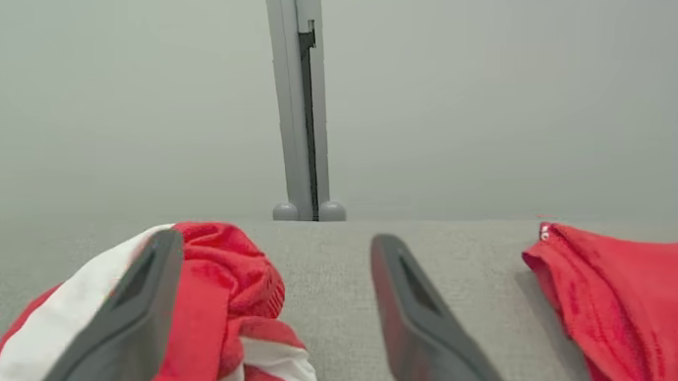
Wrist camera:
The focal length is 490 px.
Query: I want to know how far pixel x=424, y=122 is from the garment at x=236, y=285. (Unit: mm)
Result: Best guess: 499 mm.
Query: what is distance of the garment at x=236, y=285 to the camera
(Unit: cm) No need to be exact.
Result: Somewhere near 19 cm.
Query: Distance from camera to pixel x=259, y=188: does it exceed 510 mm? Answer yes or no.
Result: yes
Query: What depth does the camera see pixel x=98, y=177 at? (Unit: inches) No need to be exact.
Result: 29 in, roughly.
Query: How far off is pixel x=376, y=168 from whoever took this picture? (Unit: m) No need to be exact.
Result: Close to 0.69 m.
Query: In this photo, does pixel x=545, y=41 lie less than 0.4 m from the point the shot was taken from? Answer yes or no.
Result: no
